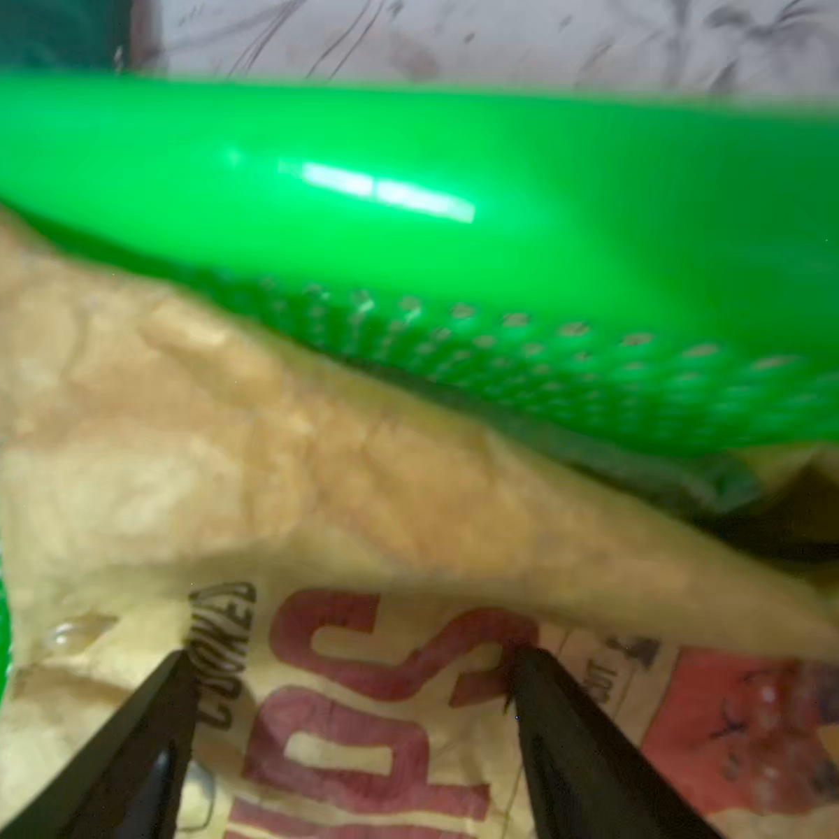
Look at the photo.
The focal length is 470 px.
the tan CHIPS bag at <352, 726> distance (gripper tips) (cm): 1.4
